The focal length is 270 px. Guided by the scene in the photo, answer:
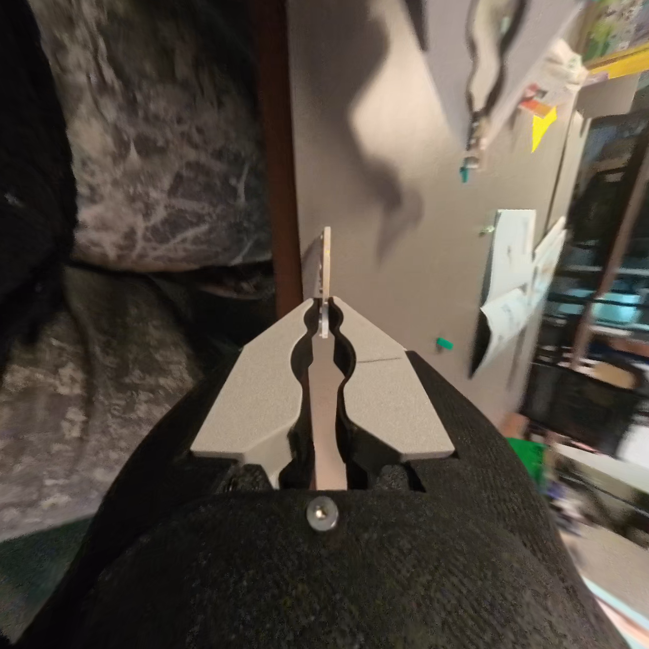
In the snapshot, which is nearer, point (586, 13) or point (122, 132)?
point (122, 132)

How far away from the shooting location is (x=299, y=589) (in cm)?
4.1

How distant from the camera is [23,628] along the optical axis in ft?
2.10

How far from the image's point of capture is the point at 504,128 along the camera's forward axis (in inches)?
11.73

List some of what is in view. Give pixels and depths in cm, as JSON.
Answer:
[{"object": "green brick", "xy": [444, 343], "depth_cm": 31.2}, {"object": "colourful set box", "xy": [618, 38], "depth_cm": 35.7}]

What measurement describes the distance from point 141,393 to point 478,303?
1.319 ft

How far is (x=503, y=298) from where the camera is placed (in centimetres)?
43.0

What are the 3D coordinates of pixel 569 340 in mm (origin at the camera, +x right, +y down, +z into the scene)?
(1806, 116, 2006)

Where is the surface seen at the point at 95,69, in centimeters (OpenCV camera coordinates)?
(-11.9, -13.3, 14.2)

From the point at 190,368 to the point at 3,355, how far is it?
13.5 cm

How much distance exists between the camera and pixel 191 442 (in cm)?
6.7

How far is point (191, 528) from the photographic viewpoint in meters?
0.05

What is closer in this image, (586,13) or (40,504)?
(40,504)

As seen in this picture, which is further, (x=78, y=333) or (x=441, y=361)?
(x=441, y=361)

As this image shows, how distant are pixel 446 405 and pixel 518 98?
0.582ft

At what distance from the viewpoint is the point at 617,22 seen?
35.6 cm

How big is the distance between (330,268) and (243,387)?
0.371 ft

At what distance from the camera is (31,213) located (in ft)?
0.37
